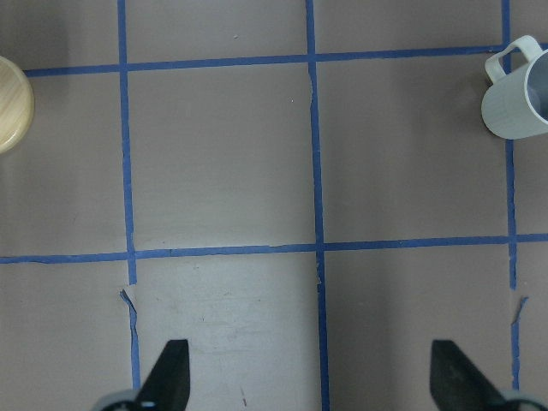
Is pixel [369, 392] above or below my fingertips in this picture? Below.
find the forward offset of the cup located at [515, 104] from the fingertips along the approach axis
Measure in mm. Roughly 278 mm.
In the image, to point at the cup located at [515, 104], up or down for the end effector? Up.
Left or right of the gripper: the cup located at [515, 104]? Right.
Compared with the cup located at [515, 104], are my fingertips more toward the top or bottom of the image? Bottom.
